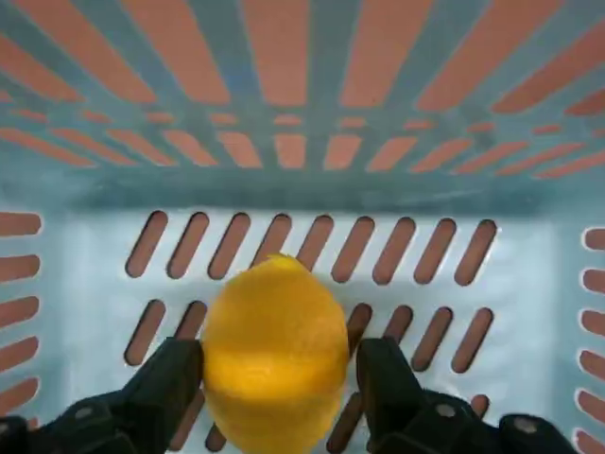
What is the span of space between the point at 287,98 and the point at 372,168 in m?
0.080

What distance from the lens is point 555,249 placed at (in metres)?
0.189

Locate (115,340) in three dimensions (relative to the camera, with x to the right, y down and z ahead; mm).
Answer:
(-101, 58, 193)

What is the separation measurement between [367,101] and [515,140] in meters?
0.060

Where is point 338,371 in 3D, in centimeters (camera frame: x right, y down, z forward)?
(1.3, 5.4, 14.1)

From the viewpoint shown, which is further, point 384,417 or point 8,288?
point 8,288

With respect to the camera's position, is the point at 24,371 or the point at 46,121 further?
the point at 24,371

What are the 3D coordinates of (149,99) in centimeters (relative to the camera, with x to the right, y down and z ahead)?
(-4.1, -3.4, 9.6)

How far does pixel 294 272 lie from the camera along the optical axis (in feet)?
0.502

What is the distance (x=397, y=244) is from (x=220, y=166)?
0.324ft

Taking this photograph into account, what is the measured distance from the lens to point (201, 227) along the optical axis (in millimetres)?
194

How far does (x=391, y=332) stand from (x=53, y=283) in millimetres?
174

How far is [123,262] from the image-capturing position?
19.3cm

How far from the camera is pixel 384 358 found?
4.68 inches

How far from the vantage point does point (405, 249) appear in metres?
0.195

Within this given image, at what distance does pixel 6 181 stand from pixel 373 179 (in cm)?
16.1

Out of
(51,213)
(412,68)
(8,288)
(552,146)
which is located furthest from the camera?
(51,213)

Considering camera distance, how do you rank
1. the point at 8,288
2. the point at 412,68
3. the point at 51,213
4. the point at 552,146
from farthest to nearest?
the point at 51,213
the point at 8,288
the point at 552,146
the point at 412,68

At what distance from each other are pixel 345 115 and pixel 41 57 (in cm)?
7.3

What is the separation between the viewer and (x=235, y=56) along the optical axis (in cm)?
7.5

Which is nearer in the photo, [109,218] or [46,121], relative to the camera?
[46,121]

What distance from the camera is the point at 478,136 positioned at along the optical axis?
11.8cm

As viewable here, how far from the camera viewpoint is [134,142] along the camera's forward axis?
0.132 meters
